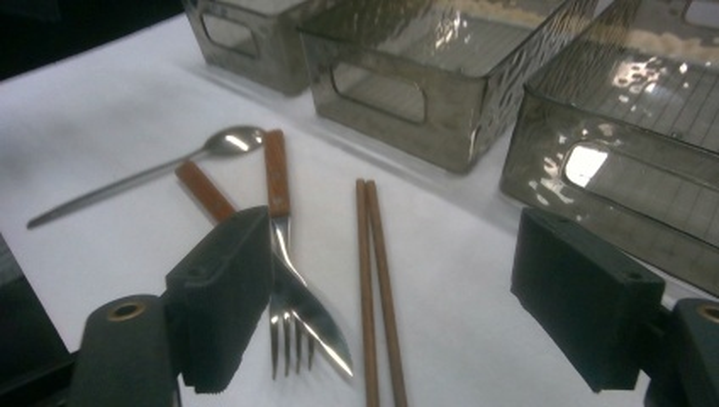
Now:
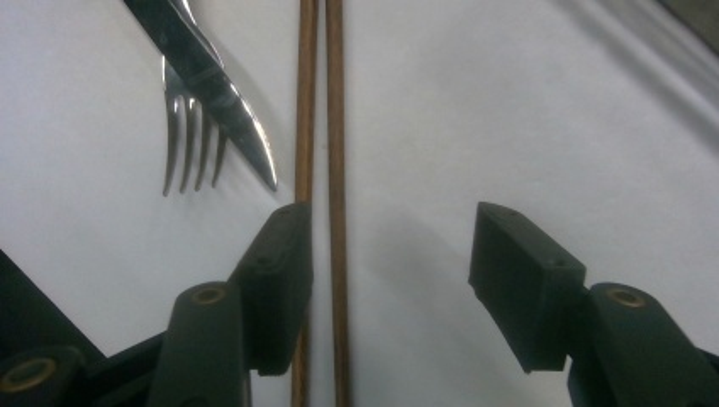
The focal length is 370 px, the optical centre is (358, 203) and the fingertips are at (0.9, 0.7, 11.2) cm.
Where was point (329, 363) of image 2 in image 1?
out of view
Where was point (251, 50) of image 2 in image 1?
[329, 282]
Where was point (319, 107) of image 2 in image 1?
[376, 314]
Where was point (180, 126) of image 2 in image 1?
[279, 334]
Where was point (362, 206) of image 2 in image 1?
[417, 385]
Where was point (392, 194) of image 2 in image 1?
[440, 374]
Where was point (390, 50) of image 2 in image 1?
[420, 274]
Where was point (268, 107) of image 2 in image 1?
[341, 318]
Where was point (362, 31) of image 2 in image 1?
[400, 264]
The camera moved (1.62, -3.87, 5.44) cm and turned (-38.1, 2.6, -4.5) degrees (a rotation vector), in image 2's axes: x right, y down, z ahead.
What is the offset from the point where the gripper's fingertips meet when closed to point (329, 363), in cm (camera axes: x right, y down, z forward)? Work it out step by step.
In image 1: out of view, so can't triangulate
Estimated depth: about 13.3 cm
Right of the camera = (x - centre x) * depth / focal length = (329 - 358) * 13.3 / 370 = -1.0 cm
Down from the camera = (y - centre y) * depth / focal length = (363 - 203) * 13.3 / 370 = 5.8 cm
From the fingertips = (right, down, depth) - fingertips = (-1.0, 5.8, 13.3) - (0.9, 0.7, 11.2) = (-1.9, 5.1, 2.1) cm
Between the fingers? no
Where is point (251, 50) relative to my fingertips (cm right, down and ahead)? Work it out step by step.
In image 1: (329, 282)
Lens distortion: small
Corrected for the turn = (329, 282) rotated by (38.1, -2.6, 4.5) degrees = (312, 18)
Disparity in x = 312 - 251 = 61 px
Pixels from centre = 312 - 358 = -46 px
Depth = (focal length * move right - pixels from centre * move ahead) / disparity = (370 * 1.62 - (-46) * 5.44) / 61 = (599.4 - (-250.24)) / 61 = 849.64 / 61 = 13.9 cm
Right of the camera = (x - centre x) * depth / focal length = (251 - 358) * 13.9 / 370 = -4.0 cm
Down from the camera = (y - centre y) * depth / focal length = (50 - 203) * 13.9 / 370 = -5.7 cm
From the fingertips = (right, down, depth) - fingertips = (-4.0, -5.7, 13.9) - (0.9, 0.7, 11.2) = (-4.9, -6.4, 2.7) cm
Between the fingers? no
